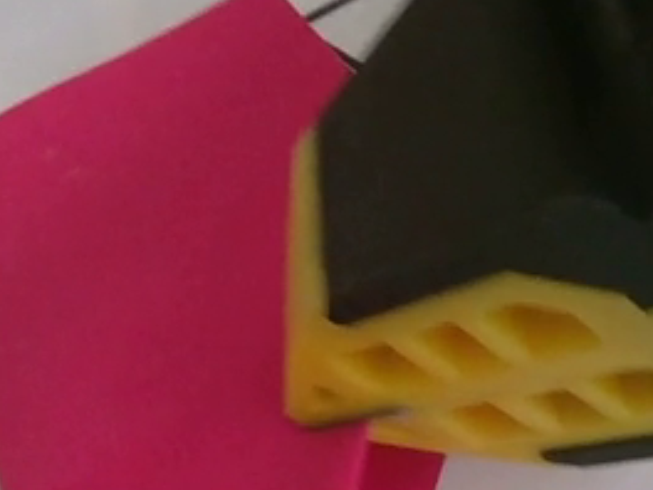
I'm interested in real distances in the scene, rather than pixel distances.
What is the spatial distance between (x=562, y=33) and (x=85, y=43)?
0.588 feet

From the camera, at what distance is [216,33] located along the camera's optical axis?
0.26 meters

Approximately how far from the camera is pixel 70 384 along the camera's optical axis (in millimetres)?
185

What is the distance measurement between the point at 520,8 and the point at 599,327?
0.04 m

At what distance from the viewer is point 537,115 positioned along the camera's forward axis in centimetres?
10.0

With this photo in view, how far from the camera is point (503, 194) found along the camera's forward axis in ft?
0.32

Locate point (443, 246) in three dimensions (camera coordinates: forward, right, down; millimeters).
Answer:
(100, 12, 0)

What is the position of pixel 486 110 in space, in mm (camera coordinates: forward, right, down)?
(106, 17, -14)

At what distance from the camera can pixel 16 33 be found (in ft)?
0.87

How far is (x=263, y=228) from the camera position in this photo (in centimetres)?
21.0

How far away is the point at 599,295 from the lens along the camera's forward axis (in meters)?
0.10

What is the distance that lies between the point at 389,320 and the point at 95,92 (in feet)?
0.51

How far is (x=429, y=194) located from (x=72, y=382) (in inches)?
4.11

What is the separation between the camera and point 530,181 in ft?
0.31

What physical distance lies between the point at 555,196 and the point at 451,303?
19 mm

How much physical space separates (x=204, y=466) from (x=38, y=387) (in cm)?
3.9

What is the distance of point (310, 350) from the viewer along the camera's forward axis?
12.3cm

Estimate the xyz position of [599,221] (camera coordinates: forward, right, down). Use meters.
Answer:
(0.091, 0.025, -0.002)
